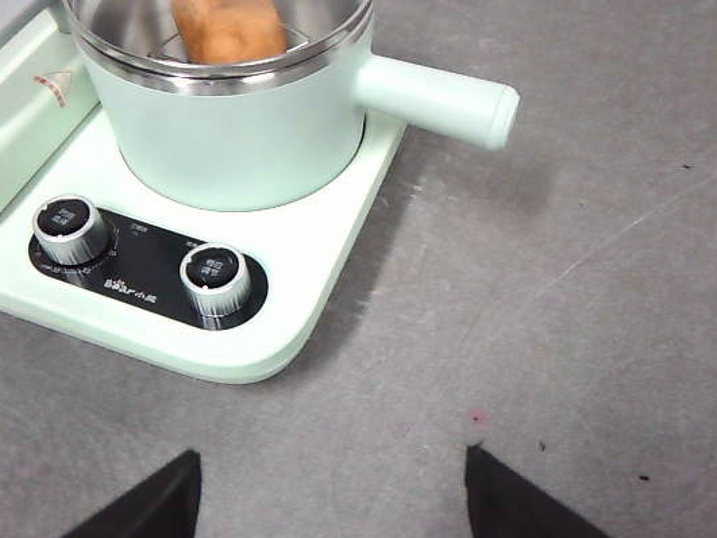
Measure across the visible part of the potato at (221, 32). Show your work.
Physical span ≈ 5.8 cm
Opposite edges: (180, 32), (285, 32)
Span in the image = 285 - 180 = 105 px
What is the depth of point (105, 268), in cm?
32.2
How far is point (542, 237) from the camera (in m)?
0.410
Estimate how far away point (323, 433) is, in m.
0.337
